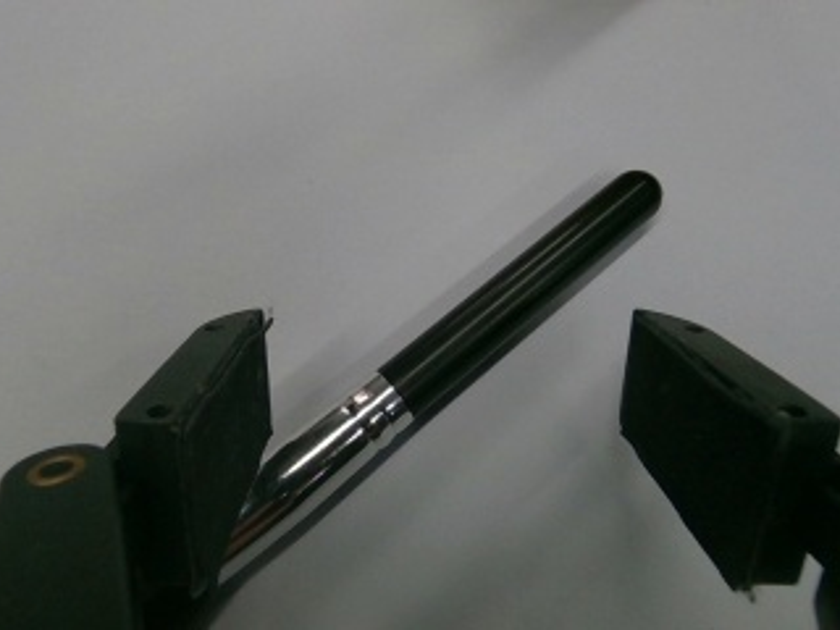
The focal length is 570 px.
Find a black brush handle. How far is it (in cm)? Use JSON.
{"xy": [463, 345], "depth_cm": 11.0}
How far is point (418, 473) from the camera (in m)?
0.111
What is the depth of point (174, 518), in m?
0.065
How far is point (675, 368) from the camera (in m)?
0.080
